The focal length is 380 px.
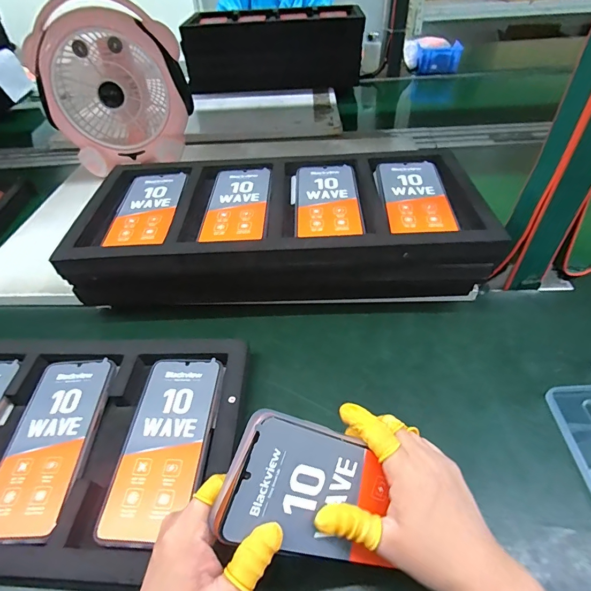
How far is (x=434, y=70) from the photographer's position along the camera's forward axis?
45.30 inches

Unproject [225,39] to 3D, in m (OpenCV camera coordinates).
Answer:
(-0.192, -0.696, 1.031)

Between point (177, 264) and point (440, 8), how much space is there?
6.823 ft

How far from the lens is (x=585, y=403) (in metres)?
0.381

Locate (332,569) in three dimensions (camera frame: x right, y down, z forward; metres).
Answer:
(0.029, 0.216, 0.299)

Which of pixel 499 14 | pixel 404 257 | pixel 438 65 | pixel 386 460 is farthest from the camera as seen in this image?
pixel 499 14

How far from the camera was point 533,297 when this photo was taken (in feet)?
1.567

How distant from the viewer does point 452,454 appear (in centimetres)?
35.5

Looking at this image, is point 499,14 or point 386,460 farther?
point 499,14

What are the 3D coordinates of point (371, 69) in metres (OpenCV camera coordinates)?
(0.235, -0.703, 1.177)

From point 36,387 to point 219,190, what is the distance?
1.035ft

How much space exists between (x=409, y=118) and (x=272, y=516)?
1424 mm

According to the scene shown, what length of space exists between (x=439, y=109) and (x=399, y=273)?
1.194 m

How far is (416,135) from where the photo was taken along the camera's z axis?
847 millimetres

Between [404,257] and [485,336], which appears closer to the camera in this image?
[404,257]

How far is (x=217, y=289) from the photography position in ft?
1.481

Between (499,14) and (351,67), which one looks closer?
(351,67)

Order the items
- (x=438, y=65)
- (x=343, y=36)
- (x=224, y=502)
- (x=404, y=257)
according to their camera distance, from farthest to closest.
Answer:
(x=438, y=65) > (x=343, y=36) > (x=404, y=257) > (x=224, y=502)

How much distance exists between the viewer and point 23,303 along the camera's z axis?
51.7cm

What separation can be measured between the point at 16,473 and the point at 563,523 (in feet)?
1.573

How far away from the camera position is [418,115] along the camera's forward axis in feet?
4.446

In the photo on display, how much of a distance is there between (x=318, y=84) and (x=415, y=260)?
90.9 centimetres

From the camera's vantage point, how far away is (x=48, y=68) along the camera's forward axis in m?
0.638
